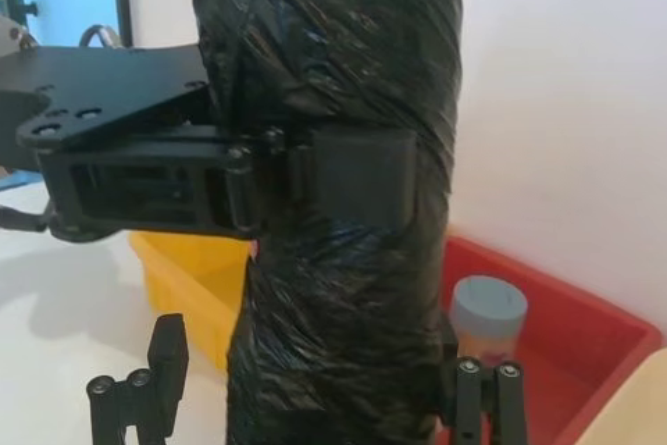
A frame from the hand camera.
[INFO] grip width for the grey-blue lid: 5 cm.
[INFO] distance from camera to the garbage bag: 10 cm.
[INFO] measured depth of the grey-blue lid: 37 cm.
